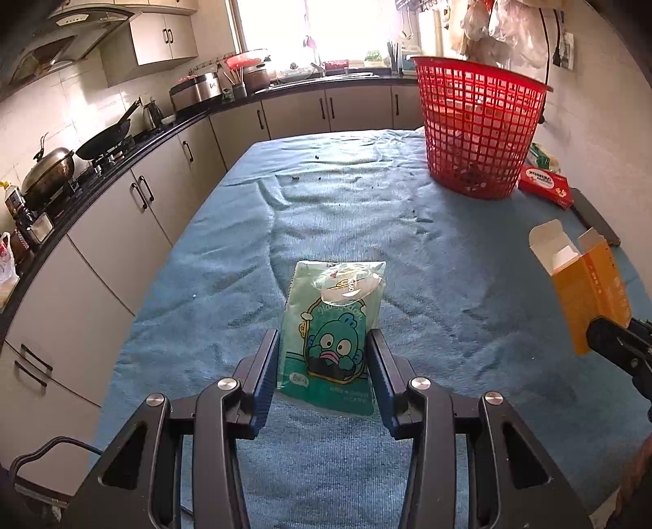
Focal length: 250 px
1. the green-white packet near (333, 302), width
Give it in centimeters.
3.9 centimeters.
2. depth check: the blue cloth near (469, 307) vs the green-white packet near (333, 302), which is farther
The blue cloth.
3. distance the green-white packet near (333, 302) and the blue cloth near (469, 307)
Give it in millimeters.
133 millimeters.
